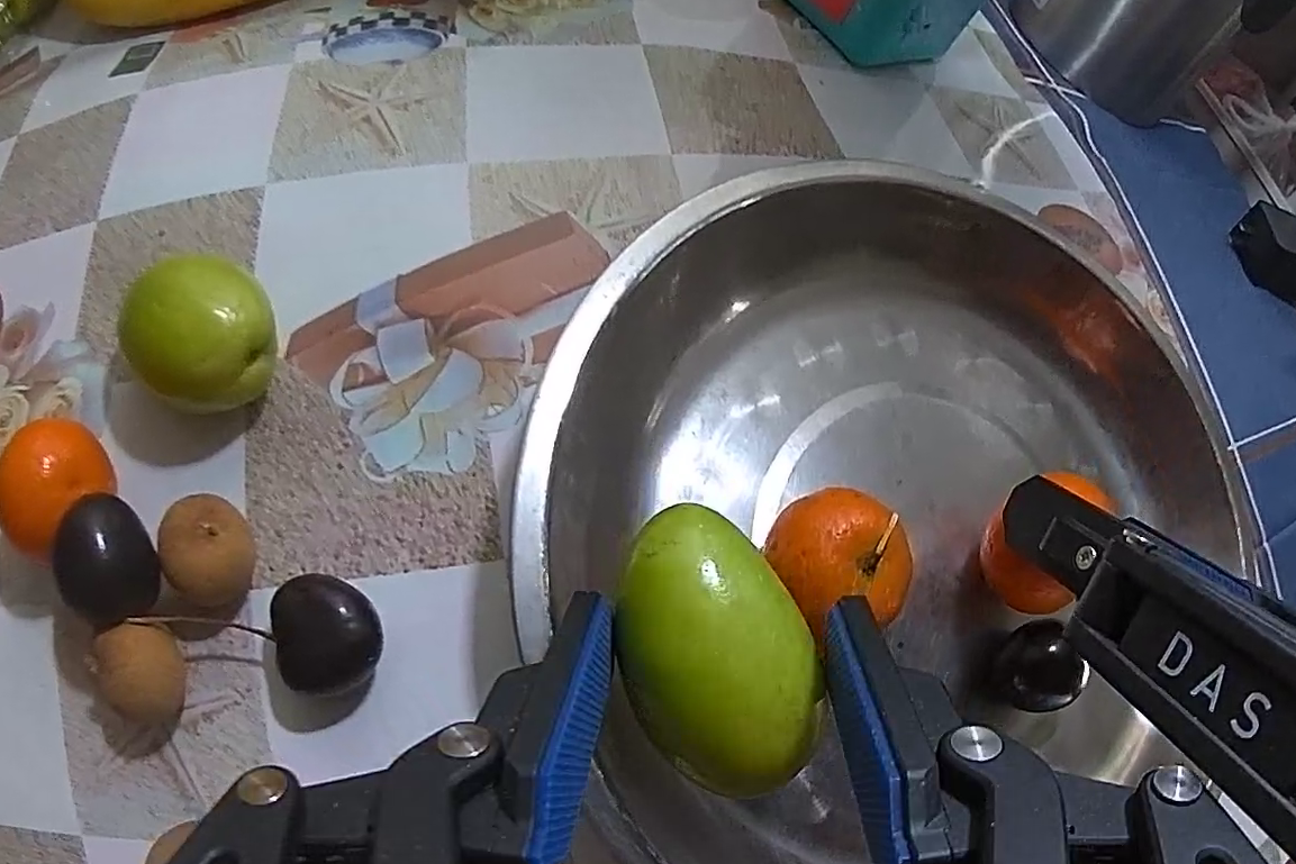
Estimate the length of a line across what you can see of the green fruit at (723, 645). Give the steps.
Real size ≈ 3.5 cm
Edges: (635, 709), (791, 597)
Apparent size = √((791 - 635)² + (709 - 597)²) = 192 px
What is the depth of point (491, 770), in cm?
7.6
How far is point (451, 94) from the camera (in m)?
0.208
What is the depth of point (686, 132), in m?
0.228
